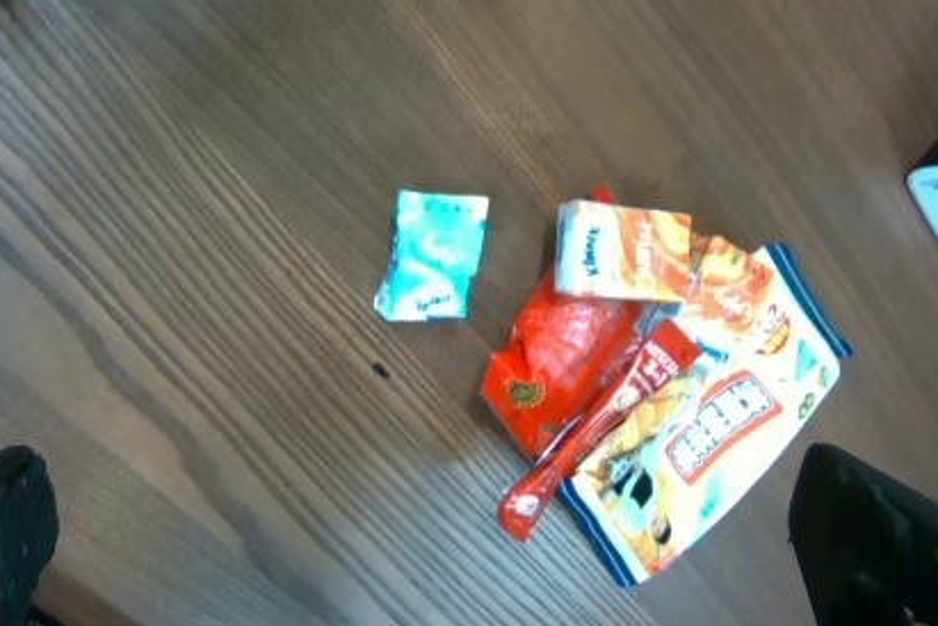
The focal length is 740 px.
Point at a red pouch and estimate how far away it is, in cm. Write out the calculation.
Pixel: (546, 373)
Edges: (512, 333), (598, 388)
Size in the image = √((598 − 512)² + (388 − 333)²) = 102 px
Actual size ≈ 6.1 cm
Distance = focal length × actual size ÷ size in the image = 740 × 6.1 ÷ 102 = 44.3 cm
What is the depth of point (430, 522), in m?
0.455
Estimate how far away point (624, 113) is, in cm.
46.6
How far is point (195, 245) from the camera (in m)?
0.390
